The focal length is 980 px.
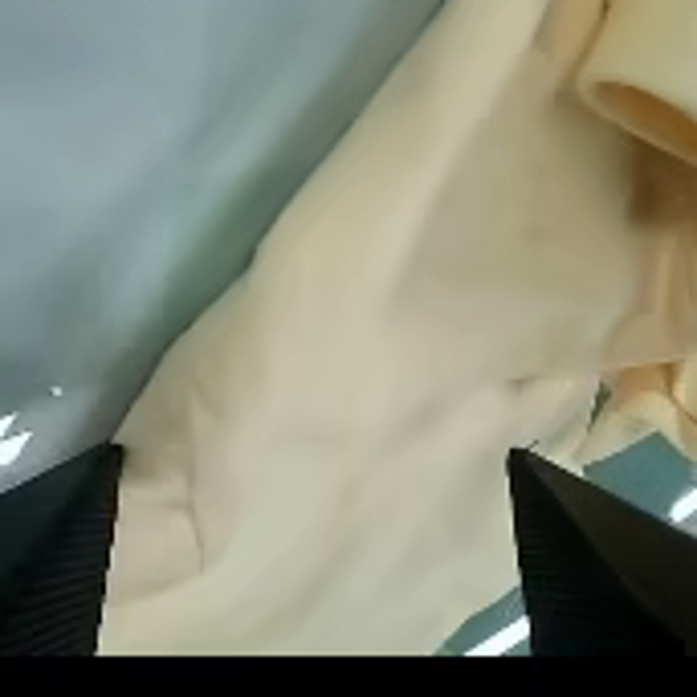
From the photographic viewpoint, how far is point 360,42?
181 millimetres

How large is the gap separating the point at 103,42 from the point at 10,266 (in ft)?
0.122

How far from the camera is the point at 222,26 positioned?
15.8 centimetres

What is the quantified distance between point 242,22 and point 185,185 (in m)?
0.029

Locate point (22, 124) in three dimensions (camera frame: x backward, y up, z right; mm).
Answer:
(-142, 33, -48)

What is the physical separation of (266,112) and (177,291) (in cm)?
3.6

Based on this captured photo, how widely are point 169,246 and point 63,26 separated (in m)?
0.044

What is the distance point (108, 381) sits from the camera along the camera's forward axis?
0.576 feet

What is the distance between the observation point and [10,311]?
0.154m

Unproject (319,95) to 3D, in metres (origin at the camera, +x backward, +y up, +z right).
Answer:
(-0.180, 0.047, -0.005)

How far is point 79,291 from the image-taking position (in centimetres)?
16.2

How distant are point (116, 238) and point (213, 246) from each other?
0.022m

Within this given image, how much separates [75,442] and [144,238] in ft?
0.130

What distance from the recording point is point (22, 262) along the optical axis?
0.152 metres

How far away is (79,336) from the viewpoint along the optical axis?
6.55 inches

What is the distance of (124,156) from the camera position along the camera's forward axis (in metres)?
0.156

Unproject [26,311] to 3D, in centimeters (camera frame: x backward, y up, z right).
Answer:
(-15.7, 0.6, -5.2)

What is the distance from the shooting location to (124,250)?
0.165 meters
